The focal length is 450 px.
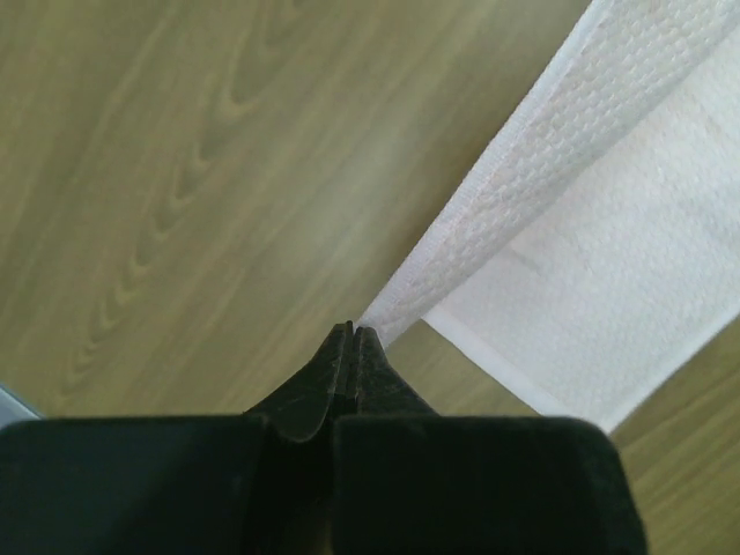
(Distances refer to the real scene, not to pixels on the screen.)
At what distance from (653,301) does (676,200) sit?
52 millimetres

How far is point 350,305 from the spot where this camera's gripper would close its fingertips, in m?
0.11

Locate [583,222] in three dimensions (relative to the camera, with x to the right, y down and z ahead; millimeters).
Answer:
(105, -31, 225)

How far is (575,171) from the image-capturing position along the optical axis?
0.21 metres

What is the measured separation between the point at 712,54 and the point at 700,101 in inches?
0.75

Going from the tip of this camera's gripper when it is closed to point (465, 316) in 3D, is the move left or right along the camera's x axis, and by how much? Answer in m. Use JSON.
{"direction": "right", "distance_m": 0.056}

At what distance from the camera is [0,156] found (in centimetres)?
26.8

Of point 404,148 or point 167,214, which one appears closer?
point 404,148

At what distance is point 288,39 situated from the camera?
0.23 m

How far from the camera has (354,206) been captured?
0.797 feet

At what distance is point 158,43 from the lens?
23.7 centimetres

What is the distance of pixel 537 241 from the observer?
23.1 cm

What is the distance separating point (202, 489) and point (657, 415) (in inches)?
11.04

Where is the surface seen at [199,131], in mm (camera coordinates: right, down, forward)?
(-95, -83, 245)

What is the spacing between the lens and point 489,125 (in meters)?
0.22

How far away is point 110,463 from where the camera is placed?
0.03 meters

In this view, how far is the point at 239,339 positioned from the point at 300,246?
7.0cm

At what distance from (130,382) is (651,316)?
0.31 metres

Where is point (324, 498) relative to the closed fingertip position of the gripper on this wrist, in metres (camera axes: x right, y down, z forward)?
(-0.001, 0.014, -0.087)

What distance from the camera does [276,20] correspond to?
0.23 meters

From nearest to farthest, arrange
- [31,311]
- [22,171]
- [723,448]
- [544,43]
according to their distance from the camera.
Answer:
[544,43] < [723,448] < [22,171] < [31,311]

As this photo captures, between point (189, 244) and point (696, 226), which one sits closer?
point (696, 226)

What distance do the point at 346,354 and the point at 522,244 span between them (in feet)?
0.49

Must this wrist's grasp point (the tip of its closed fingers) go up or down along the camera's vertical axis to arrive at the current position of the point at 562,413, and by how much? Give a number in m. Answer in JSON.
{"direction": "down", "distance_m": 0.057}

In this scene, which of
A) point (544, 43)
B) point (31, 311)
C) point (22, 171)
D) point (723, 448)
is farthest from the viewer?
point (31, 311)

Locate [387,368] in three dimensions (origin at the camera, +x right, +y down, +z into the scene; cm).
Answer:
(0.3, 1.9, 10.4)

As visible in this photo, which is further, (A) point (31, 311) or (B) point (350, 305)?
(A) point (31, 311)
